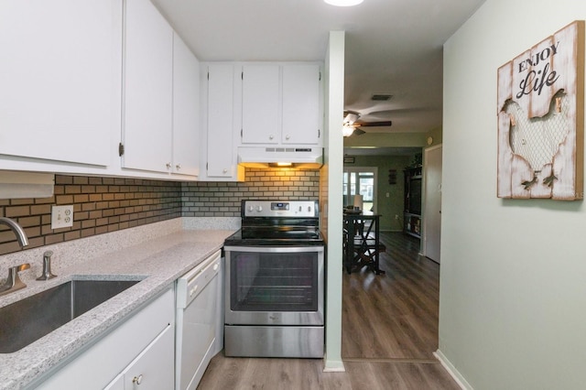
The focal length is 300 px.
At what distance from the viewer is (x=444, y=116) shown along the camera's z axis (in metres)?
2.26

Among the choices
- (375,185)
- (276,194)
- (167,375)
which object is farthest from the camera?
(375,185)

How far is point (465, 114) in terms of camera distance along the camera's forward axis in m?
1.96

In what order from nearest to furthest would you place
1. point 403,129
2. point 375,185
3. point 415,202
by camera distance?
point 403,129 < point 415,202 < point 375,185

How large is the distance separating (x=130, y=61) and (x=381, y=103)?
3230 mm

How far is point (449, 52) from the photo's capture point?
7.18 ft

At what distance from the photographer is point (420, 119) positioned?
478cm

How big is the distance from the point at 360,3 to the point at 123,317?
193 cm

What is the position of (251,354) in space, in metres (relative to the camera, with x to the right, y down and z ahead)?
(-0.31, 1.20, 2.23)

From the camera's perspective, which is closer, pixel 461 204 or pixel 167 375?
pixel 167 375

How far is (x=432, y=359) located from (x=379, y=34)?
242 centimetres

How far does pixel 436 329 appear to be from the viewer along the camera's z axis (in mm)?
2719

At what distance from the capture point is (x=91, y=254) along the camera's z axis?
167 cm

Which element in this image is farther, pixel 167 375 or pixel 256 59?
pixel 256 59

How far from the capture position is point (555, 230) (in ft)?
4.05

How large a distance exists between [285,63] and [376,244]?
3.03 m

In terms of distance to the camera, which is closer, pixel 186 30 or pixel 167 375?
pixel 167 375

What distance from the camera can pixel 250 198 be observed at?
9.55 ft

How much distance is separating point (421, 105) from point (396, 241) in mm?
4227

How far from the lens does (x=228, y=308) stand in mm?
2223

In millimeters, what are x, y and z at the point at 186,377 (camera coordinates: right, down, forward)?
(-572, 980, 1600)

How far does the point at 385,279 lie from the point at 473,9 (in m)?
3.36

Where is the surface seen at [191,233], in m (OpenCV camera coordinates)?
(-0.89, 0.34, 2.62)
